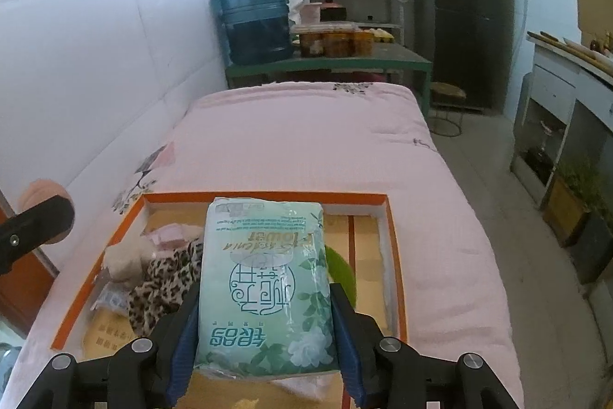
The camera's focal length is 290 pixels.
Wider than 0.03 metres? I mean the glossy tissue pack at (264, 292). (Y/N)
=> Y
Depth comparison between the glossy tissue pack at (264, 292) and the leopard-print plush at (167, 287): which is farther?
=> leopard-print plush
